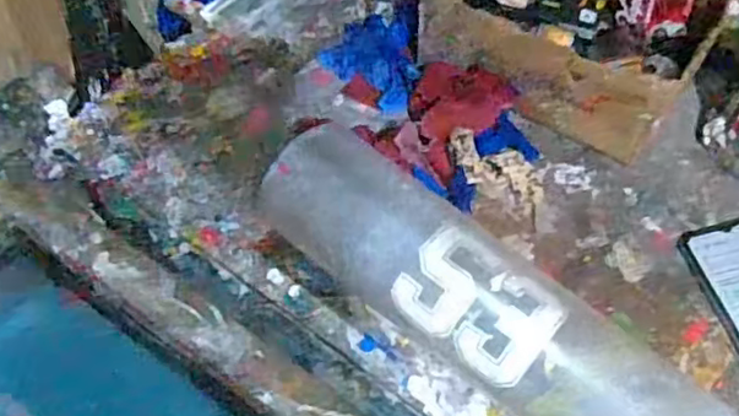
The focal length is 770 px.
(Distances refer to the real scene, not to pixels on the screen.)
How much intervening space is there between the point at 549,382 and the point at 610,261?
0.148 metres

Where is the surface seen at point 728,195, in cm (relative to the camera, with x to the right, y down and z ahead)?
(27.5, -1.0, 57.5)

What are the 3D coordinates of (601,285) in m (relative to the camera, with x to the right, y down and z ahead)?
(0.162, 0.054, 0.529)

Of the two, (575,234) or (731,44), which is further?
(731,44)

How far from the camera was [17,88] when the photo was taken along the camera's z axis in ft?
2.585

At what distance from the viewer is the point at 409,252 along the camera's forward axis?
18.34 inches

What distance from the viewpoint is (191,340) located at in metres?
0.471

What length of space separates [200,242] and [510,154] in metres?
0.233

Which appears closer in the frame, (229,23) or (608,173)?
(608,173)

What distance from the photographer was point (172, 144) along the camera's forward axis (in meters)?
0.612

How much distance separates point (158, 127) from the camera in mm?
622

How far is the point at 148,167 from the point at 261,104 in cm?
10.0

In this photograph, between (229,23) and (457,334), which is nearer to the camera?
(457,334)

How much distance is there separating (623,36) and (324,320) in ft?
1.182

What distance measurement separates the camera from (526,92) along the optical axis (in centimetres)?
58.9

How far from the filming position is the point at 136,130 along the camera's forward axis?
61.9 centimetres

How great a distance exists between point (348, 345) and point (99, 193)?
0.216m

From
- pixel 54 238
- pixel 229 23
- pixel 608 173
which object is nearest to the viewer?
pixel 54 238

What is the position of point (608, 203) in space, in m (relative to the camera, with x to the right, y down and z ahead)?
(0.180, -0.004, 0.573)

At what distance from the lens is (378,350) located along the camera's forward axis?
1.667ft

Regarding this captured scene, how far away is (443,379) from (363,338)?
6.0 cm

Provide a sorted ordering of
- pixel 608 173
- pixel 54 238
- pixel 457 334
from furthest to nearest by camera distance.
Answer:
1. pixel 608 173
2. pixel 54 238
3. pixel 457 334

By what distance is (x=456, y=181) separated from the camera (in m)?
0.561
